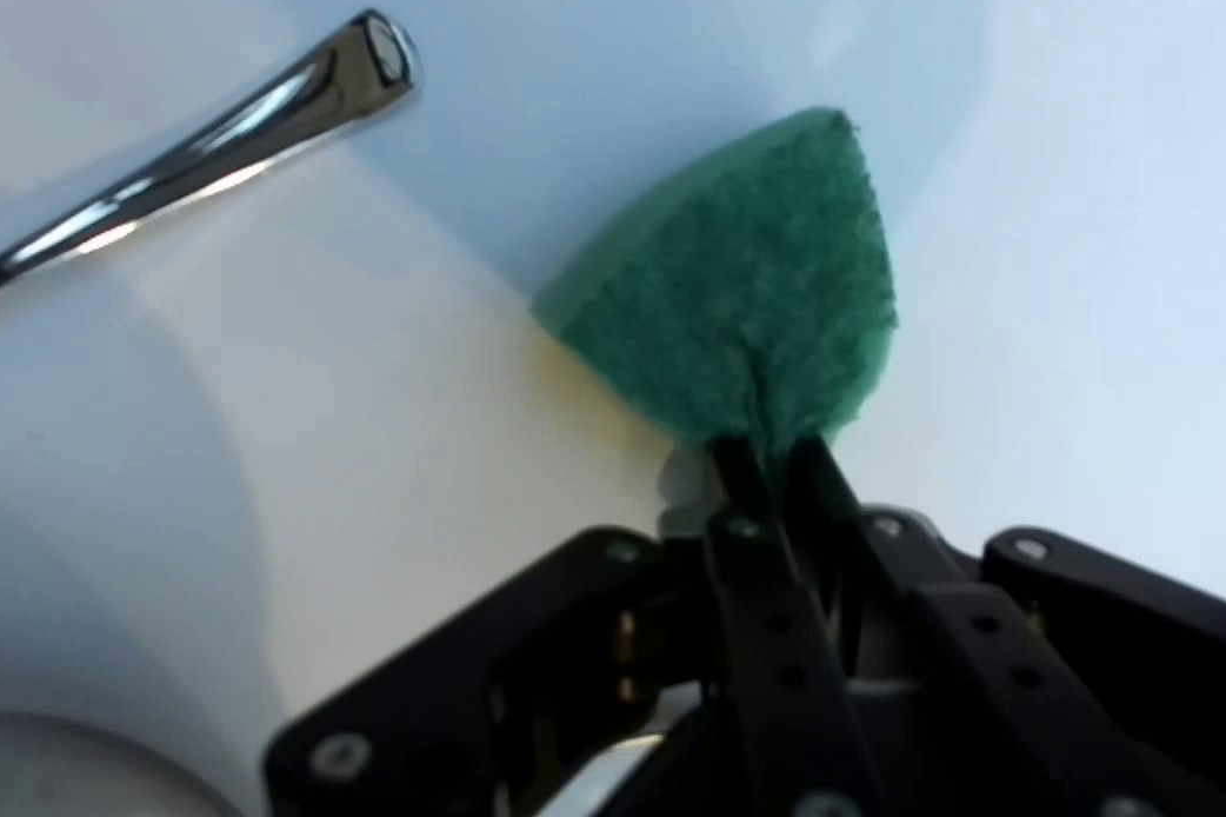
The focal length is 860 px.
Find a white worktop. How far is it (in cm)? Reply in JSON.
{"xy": [1115, 299], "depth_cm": 19.1}
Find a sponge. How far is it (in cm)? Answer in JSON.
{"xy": [750, 264], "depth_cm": 16.7}
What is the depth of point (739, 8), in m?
0.169
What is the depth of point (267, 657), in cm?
18.5
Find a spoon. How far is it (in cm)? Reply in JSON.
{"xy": [139, 197], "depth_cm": 16.3}
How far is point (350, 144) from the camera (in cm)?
16.7
